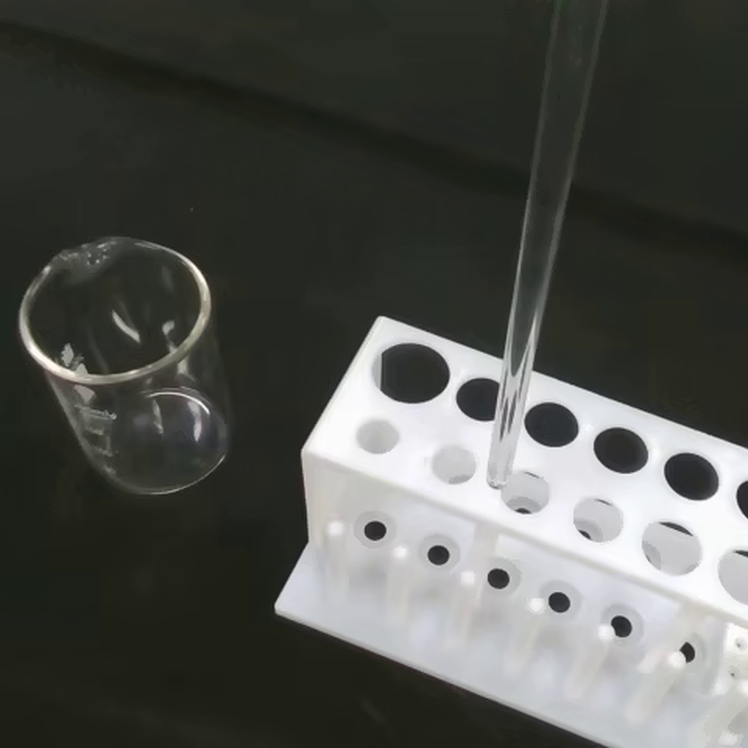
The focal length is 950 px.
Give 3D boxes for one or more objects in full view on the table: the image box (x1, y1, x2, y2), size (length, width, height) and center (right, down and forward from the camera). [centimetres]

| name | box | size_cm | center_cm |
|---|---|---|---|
| glass beaker | [19, 237, 229, 494] | [6.9, 6.5, 9.5] | [-9.8, 0.0, 41.9] |

